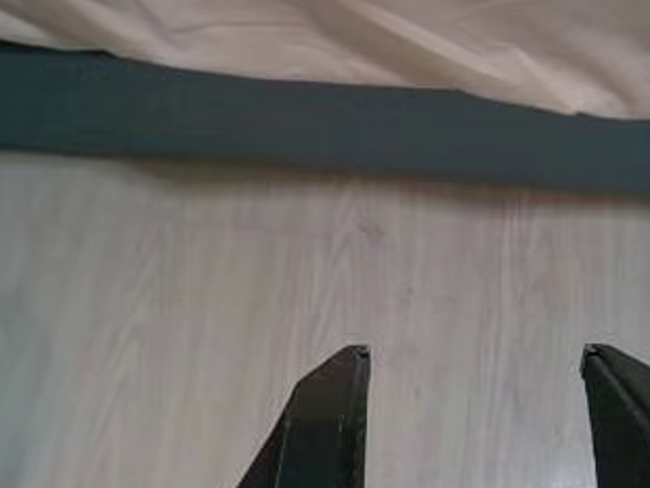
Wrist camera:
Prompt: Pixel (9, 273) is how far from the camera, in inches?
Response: 34.0

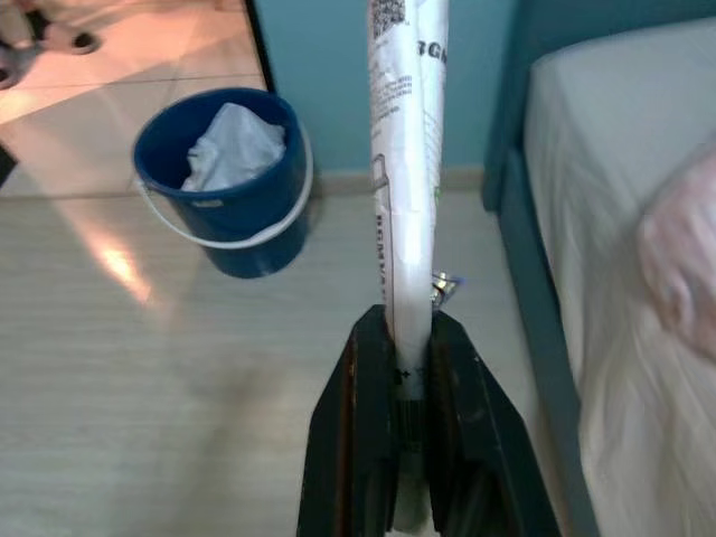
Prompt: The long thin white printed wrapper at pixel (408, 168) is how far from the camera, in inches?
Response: 3.2

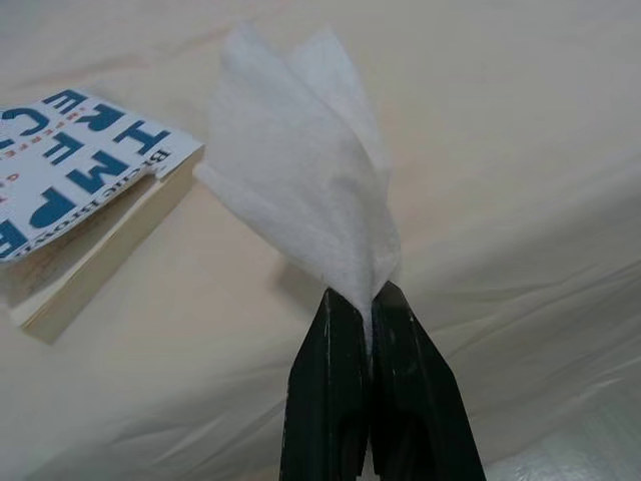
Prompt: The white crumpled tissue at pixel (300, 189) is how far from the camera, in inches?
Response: 3.7

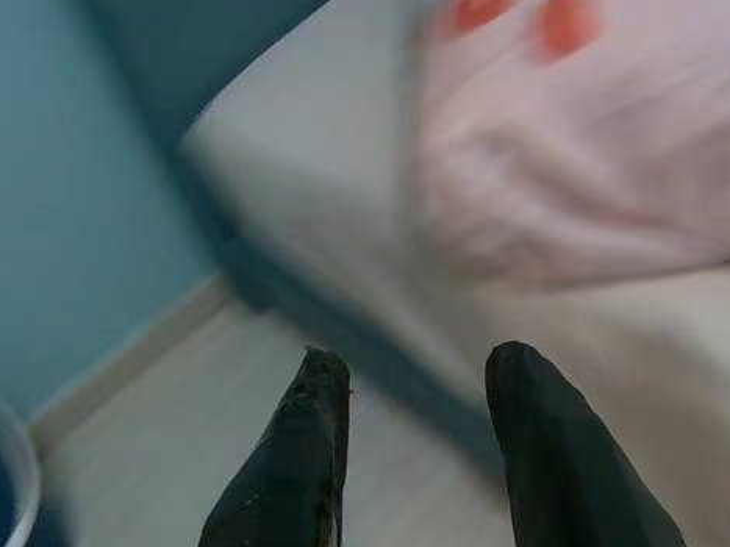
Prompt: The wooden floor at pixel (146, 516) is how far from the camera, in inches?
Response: 34.0

